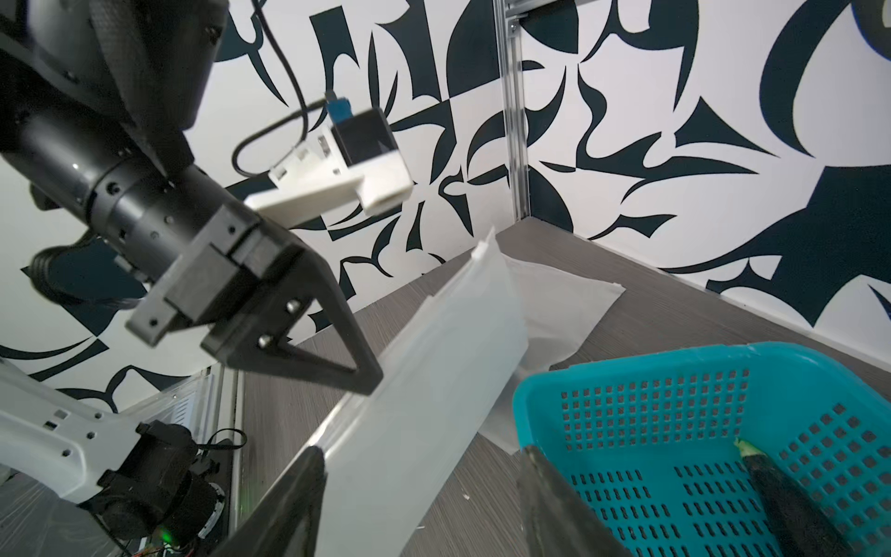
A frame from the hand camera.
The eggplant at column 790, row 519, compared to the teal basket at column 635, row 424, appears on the right side in the image.
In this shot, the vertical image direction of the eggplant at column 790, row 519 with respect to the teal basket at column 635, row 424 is down.
